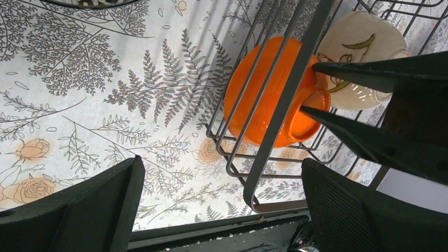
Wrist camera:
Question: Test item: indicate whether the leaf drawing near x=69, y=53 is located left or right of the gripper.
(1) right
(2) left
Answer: 2

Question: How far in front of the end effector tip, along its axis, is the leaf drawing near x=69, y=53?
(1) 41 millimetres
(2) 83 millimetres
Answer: 2

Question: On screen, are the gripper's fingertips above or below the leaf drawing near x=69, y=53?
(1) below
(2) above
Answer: 1

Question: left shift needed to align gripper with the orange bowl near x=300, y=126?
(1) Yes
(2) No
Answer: 2

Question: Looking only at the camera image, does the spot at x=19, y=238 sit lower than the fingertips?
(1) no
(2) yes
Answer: 2

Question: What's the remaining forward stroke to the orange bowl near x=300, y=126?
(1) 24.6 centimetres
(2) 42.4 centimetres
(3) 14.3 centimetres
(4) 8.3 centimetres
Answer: 4

